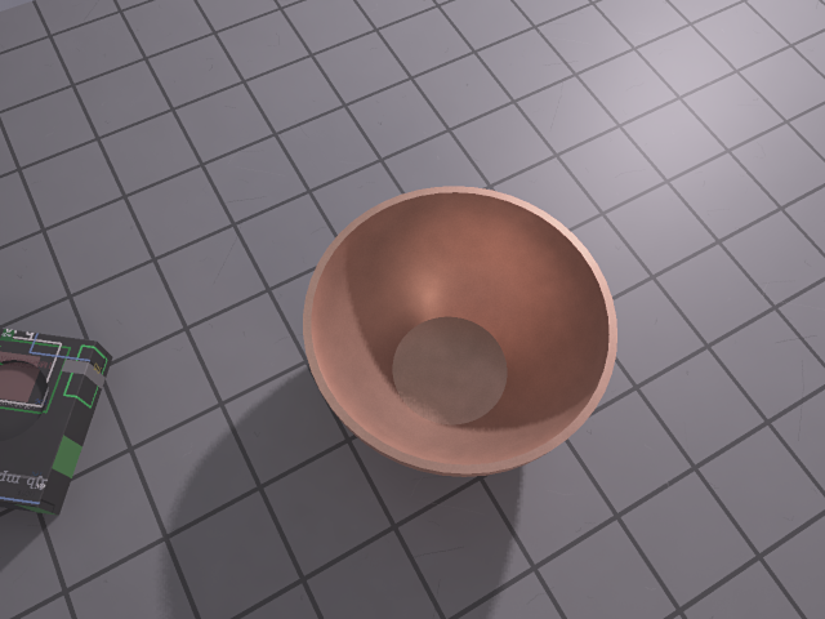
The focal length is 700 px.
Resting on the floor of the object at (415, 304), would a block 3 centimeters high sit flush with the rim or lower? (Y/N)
Y
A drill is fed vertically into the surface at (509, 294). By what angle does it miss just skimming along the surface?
~38°
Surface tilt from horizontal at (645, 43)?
~0°
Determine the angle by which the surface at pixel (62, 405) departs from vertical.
~90°
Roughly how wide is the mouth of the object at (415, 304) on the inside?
~13 centimeters
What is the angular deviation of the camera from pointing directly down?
~25°
